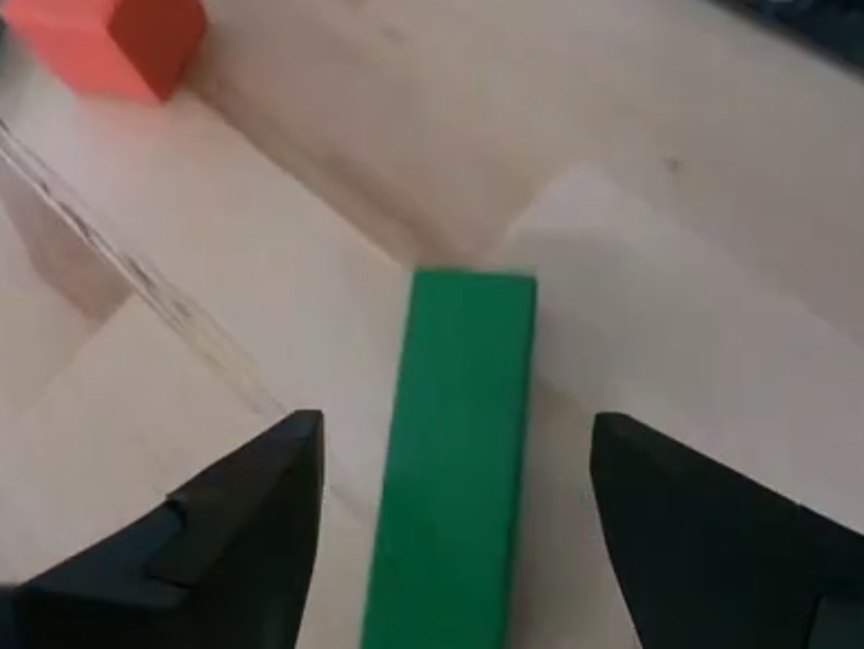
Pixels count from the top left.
How far to the side of the end effector does the long green block lie in centimeters? Format: JSON Count right as positive.
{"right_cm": -0.3}
What up/down adjustment of the end effector, in its own frame, centers it on the long green block in centimeters? Format: JSON Count down as positive.
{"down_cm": 1.2}
What depth would a depth sensor at the camera report for the long green block in centimeters? Format: JSON
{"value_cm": 12.3}
